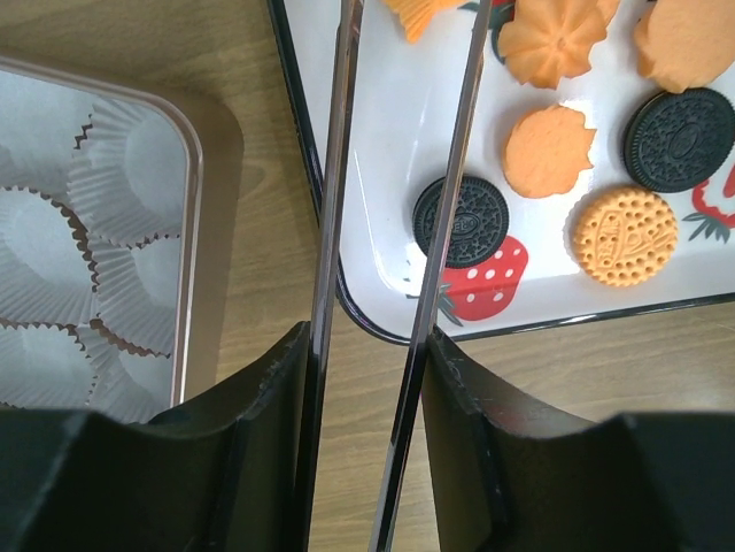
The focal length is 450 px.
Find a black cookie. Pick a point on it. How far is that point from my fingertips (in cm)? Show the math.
Where the fingertips would meet: pixel (365, 332), depth ≈ 14.9 cm
Black cookie: pixel (680, 137), depth ≈ 19.8 cm
Ahead = object depth − fingertip depth = 19.8 − 14.9 = 4.9 cm
Right of the fingertips ≈ 14.0 cm
Down from the fingertips ≈ -8.1 cm
Distance = √(ahead² + right² + down²) = √(4.9² + 14.0² + (-8.1)²) = 16.9 cm
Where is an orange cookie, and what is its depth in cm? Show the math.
Pixel: (626, 235)
Edge pixels: (589, 273), (662, 200)
Size in pixels = √((662 − 589)² + (273 − 200)²) = 103 px
Actual size ≈ 4.7 cm
Distance from the camera = focal length × actual size ÷ size in pixels = 450 × 4.7 ÷ 103 = 20.5 cm
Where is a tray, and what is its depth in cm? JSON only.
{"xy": [407, 94], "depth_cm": 20.6}
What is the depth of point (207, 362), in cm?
24.2
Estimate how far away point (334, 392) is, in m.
0.273
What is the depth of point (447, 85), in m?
0.204
